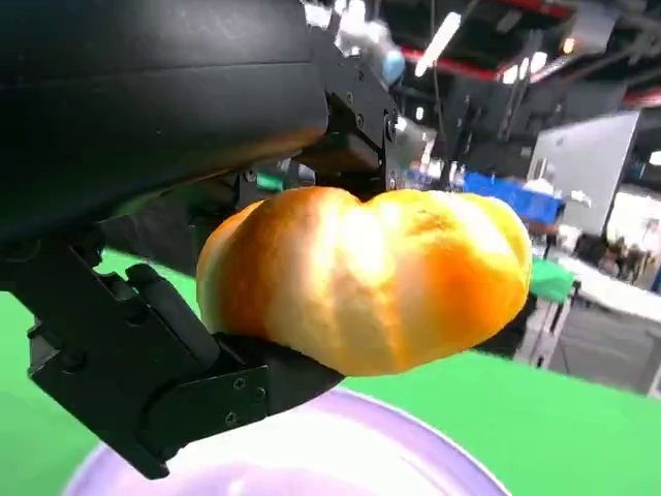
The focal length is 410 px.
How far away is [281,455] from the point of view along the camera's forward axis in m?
0.217

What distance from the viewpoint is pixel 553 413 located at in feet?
1.233

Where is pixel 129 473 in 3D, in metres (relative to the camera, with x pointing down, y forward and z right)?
(0.098, 0.174, -0.089)

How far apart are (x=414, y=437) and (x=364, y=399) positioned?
38 millimetres

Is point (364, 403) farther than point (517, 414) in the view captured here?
No

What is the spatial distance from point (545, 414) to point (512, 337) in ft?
2.249

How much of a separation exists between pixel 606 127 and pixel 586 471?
1.295 m

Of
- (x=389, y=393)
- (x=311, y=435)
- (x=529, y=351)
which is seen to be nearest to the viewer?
(x=311, y=435)

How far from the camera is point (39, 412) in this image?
0.211 meters

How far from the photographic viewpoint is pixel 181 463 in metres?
0.195

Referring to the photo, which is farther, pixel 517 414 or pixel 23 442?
pixel 517 414

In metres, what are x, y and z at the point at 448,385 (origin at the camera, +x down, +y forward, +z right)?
(0.127, 0.377, 0.105)

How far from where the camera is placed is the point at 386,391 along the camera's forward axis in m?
0.336

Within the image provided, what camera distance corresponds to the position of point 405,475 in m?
0.224

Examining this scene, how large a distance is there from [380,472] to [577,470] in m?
0.174

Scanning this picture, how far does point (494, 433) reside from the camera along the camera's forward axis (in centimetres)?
31.6

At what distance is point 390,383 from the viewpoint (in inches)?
13.80

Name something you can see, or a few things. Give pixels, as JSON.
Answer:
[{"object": "roll", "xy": [376, 277]}]
